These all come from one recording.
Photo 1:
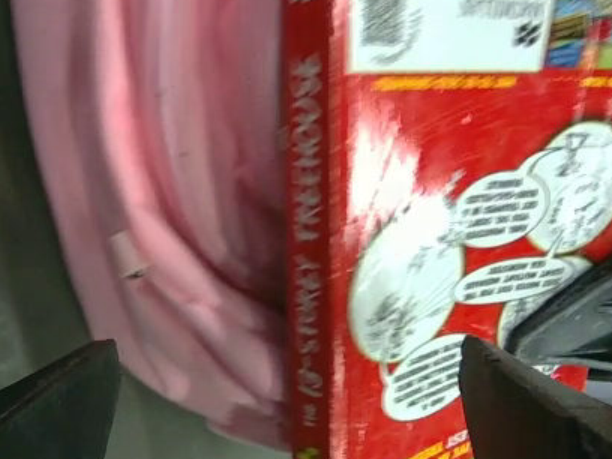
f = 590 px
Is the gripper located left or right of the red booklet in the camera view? Left
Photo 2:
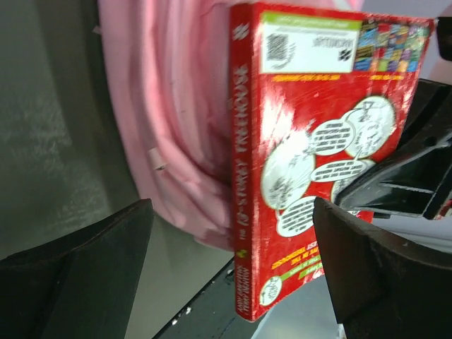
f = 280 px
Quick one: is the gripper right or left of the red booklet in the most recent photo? Left
